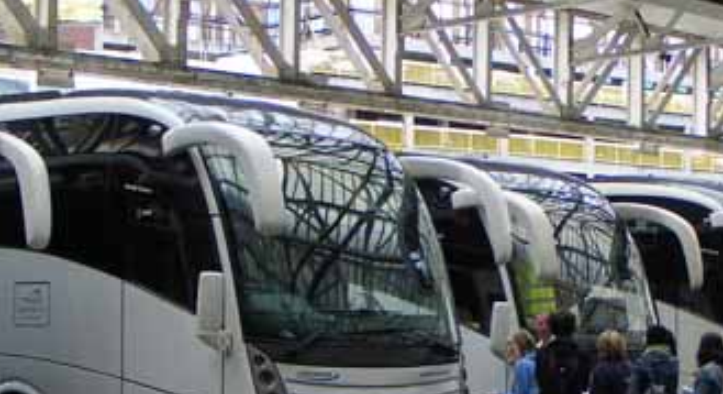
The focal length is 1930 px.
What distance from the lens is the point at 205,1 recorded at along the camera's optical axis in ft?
77.1

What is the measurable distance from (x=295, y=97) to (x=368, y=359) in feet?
41.4

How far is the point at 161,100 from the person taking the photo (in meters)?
12.2

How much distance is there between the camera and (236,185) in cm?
1158

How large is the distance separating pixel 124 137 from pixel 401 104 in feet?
42.6

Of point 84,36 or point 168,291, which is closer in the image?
point 168,291

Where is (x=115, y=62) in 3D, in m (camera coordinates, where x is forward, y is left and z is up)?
(21.55, 2.72, 1.49)

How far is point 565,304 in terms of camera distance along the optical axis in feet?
50.4

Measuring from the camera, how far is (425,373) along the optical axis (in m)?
12.2

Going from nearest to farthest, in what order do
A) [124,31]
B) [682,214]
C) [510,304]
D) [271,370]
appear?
[271,370] < [510,304] < [682,214] < [124,31]

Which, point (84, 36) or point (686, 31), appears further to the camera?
point (686, 31)

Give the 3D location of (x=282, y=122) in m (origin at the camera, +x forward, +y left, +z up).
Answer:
(12.36, 0.50, 0.48)

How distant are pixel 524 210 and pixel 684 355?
186 inches

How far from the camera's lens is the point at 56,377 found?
12313 millimetres

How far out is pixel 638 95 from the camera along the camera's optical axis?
2996cm

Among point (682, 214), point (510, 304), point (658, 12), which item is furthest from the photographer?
point (658, 12)

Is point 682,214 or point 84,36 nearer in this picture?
point 682,214

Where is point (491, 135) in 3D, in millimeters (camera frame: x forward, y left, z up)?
(27792, -1873, 889)

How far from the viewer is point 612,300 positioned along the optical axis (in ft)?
51.9

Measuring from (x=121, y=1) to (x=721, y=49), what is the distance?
48.3 feet

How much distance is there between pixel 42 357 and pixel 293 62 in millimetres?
12411

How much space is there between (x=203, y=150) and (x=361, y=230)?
110 cm

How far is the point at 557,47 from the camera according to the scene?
1133 inches
